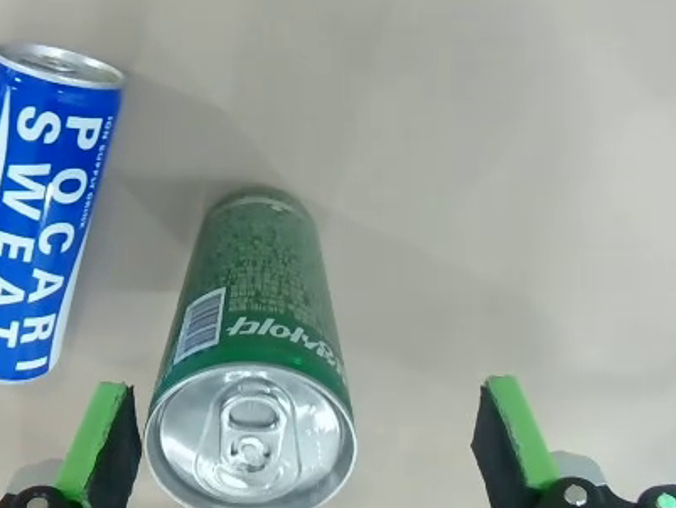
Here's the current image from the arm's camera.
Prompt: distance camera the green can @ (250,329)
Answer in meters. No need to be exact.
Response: 0.15

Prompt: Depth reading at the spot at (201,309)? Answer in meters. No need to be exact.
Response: 0.16

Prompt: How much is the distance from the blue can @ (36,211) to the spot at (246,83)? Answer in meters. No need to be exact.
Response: 0.10

